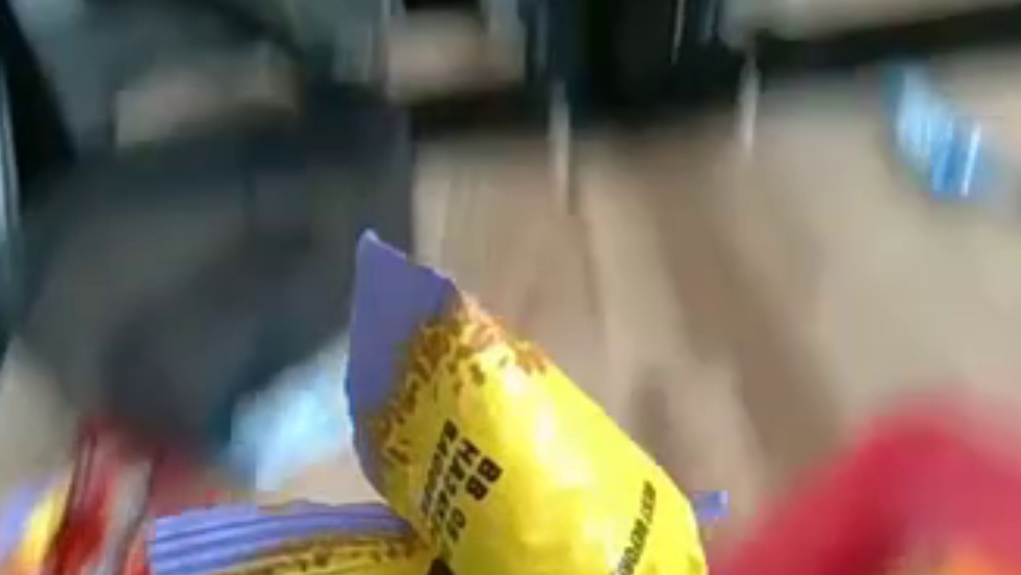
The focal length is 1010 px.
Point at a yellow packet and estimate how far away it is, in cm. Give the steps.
Location: (519, 479)
Edge pixels: (425, 536), (633, 442)
Span in pixels = √((633 - 425)² + (536 - 442)²) = 228 px
True span ≈ 2.1 cm
Depth = focal length · true span / span in pixels = 1010 · 2.1 / 228 = 9.3 cm
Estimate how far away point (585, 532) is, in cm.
8.4
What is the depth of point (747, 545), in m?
0.292
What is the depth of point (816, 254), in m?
0.490
